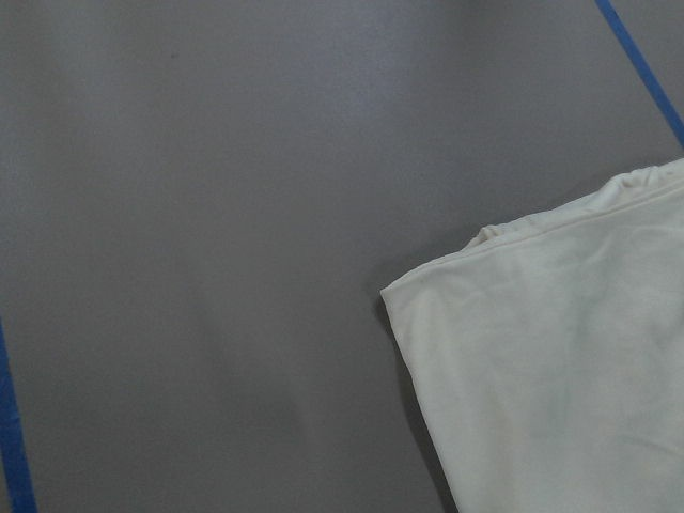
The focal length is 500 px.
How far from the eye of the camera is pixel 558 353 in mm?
254

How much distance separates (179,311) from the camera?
24.5cm

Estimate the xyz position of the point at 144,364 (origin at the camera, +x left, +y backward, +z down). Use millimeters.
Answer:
(94, -236, 50)

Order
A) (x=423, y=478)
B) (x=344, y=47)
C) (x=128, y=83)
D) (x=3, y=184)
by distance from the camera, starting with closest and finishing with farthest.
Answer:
(x=423, y=478) < (x=3, y=184) < (x=128, y=83) < (x=344, y=47)

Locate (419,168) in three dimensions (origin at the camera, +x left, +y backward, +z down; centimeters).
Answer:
(-4.3, -28.0, -5.1)

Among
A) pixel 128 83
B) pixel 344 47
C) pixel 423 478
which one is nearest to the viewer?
pixel 423 478

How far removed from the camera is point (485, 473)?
236 millimetres

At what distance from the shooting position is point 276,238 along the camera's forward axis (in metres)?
0.260

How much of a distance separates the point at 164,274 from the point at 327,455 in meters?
0.119

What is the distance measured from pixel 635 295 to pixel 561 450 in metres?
0.094

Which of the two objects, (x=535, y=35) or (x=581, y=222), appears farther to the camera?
(x=535, y=35)

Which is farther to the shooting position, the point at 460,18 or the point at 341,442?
the point at 460,18

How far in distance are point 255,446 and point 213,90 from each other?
19.3cm

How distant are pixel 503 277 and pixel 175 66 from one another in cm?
21.7

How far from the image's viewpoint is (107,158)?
264 mm

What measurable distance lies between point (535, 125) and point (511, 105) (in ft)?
0.062

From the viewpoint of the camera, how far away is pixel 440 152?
0.932ft

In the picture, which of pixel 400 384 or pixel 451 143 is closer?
pixel 400 384

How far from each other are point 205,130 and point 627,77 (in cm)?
26.2

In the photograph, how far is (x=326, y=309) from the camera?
25.2cm

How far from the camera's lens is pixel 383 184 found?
275 mm

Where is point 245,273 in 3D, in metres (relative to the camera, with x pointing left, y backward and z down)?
(0.050, -0.254, 0.007)

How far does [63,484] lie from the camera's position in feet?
0.719
